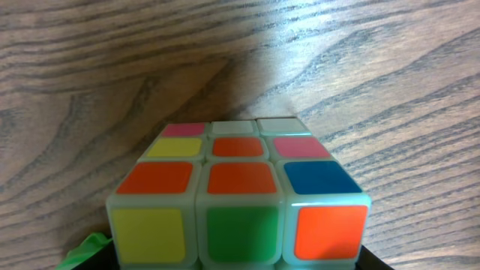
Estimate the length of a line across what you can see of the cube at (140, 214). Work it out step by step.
True size ≈ 1.9 cm
Edge pixels: (108, 215), (194, 214)
Size in pixels = √((194 - 108)² + (215 - 214)²) = 86 px
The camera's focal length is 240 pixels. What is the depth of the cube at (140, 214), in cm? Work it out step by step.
Depth = focal length × true size / size in pixels = 240 × 1.9 / 86 = 5.3 cm
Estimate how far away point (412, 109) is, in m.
0.103
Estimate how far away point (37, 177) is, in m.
0.108
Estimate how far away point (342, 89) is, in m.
0.099
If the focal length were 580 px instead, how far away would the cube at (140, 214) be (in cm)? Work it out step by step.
Depth = focal length × true size / size in pixels = 580 × 1.9 / 86 = 12.8 cm
